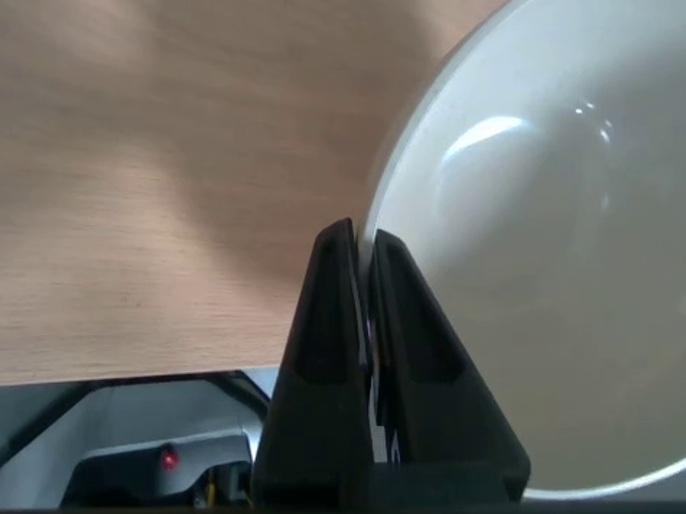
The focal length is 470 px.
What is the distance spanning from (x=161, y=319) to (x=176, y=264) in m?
0.019

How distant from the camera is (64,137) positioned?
0.138m

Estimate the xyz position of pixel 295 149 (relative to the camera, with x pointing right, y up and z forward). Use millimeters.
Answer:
(-19, 42, 185)

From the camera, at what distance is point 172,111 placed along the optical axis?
0.157 metres

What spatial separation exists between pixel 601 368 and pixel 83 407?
25.27 inches

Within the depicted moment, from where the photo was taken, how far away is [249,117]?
0.173m

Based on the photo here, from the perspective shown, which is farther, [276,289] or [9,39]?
[276,289]

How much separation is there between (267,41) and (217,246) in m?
0.081

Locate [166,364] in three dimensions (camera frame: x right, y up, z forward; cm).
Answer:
(-6.1, -3.8, 16.1)

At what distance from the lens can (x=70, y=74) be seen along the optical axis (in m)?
0.139

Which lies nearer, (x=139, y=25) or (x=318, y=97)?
(x=139, y=25)

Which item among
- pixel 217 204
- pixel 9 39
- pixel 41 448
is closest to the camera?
pixel 9 39

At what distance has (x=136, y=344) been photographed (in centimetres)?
15.4

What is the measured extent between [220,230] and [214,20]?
74 mm

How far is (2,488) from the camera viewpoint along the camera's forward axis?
58.2 centimetres

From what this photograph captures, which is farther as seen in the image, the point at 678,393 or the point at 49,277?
the point at 678,393

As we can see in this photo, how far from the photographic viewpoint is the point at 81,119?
14.1 centimetres

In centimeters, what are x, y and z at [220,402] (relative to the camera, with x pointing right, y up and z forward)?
(-19.1, -22.5, 71.9)

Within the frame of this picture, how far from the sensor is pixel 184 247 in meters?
0.160

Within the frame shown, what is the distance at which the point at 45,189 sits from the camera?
0.135m

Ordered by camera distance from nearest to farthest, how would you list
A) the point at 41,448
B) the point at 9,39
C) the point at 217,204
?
the point at 9,39
the point at 217,204
the point at 41,448

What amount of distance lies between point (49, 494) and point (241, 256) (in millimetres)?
636

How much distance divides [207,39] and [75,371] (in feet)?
0.395
